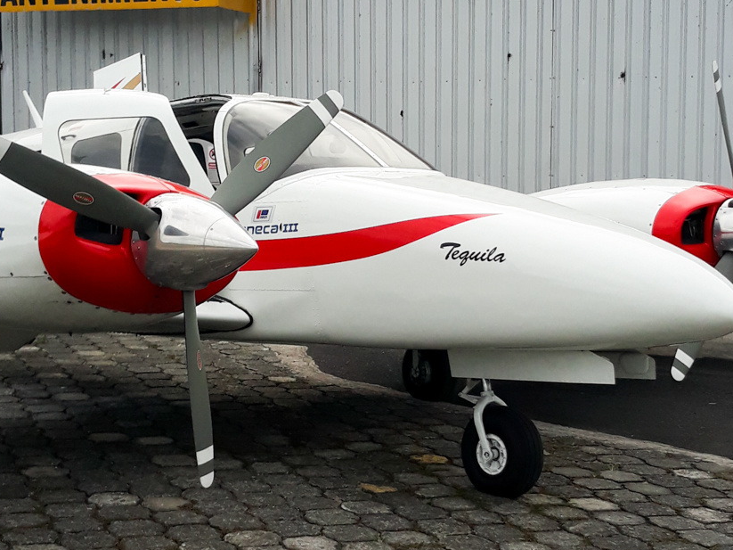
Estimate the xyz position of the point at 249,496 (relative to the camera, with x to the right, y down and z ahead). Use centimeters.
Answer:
(-58, 109, 497)

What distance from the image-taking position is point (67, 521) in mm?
4575

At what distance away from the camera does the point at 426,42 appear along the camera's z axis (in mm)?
12629

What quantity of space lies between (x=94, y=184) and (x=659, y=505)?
3042 mm

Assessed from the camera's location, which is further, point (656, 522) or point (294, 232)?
point (294, 232)

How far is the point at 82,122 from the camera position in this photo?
620cm

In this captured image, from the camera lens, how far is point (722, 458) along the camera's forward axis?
18.8 ft

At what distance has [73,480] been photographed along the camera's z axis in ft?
17.0

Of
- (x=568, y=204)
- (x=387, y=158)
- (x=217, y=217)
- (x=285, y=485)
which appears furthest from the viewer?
(x=568, y=204)

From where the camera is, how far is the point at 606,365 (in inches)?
187

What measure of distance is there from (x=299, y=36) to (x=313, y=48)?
26cm

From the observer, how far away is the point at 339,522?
458 cm

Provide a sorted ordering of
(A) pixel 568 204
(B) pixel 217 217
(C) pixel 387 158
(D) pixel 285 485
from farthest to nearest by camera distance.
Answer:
(A) pixel 568 204 > (C) pixel 387 158 > (D) pixel 285 485 > (B) pixel 217 217

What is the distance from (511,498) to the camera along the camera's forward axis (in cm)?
491

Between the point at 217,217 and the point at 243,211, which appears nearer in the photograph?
the point at 217,217

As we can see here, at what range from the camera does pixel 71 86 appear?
1357 cm

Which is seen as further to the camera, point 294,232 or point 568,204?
point 568,204

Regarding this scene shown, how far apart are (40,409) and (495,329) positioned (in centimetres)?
352

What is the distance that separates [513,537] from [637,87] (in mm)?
8920

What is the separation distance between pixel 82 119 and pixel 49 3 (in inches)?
302

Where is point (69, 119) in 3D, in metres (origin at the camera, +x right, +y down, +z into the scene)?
(-1.84, -0.96, 6.13)

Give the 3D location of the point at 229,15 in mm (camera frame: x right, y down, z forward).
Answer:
(-1819, -3438, 13137)

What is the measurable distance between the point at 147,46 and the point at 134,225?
382 inches
